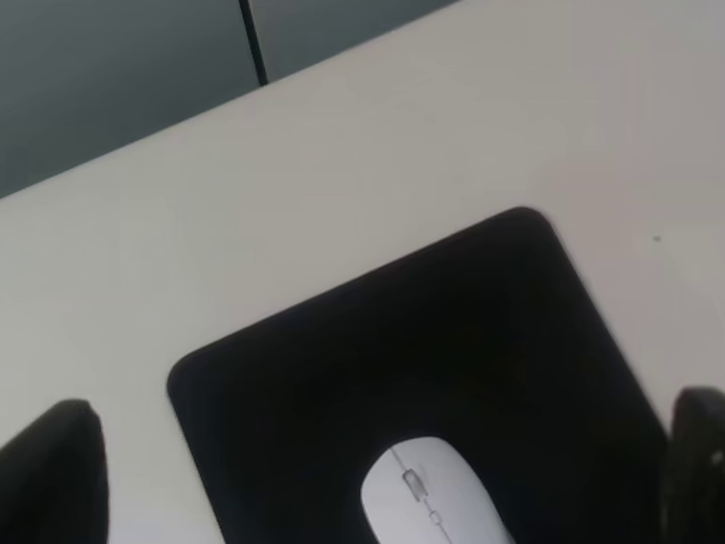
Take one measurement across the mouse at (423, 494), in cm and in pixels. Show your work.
True size ~ 6.6 cm
Endpoints: (361, 494), (488, 494)
Size in pixels = 488 - 361 = 127 px
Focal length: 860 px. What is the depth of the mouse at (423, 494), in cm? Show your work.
Depth = focal length * true size / size in pixels = 860 * 6.6 / 127 = 44.7 cm
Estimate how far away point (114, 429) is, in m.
0.477
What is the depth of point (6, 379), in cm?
48.7
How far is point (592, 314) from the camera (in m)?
0.483
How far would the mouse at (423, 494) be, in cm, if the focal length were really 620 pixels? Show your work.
Depth = focal length * true size / size in pixels = 620 * 6.6 / 127 = 32.2 cm
